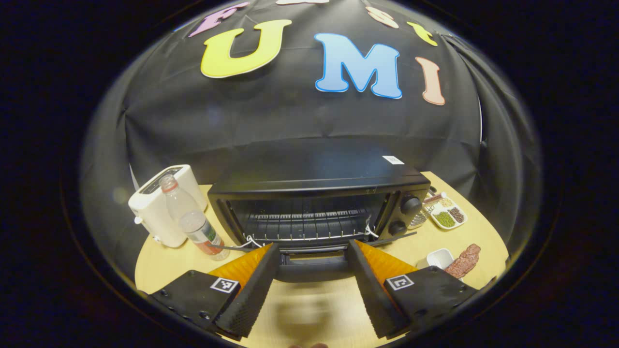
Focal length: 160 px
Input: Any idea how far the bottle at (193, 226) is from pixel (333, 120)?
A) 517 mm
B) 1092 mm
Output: A) 517 mm
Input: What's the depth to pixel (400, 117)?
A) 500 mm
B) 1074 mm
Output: A) 500 mm
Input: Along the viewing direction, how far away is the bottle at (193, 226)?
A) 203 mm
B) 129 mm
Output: A) 203 mm
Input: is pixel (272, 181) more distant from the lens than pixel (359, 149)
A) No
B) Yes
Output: A) No
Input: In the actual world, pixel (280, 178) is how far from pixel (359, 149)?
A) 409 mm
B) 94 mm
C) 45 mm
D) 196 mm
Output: D) 196 mm
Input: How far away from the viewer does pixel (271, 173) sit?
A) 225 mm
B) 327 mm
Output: A) 225 mm
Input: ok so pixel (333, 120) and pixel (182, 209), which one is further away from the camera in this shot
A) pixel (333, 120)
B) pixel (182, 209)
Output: A) pixel (333, 120)
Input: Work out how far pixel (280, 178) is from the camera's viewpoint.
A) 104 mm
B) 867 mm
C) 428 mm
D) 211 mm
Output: D) 211 mm
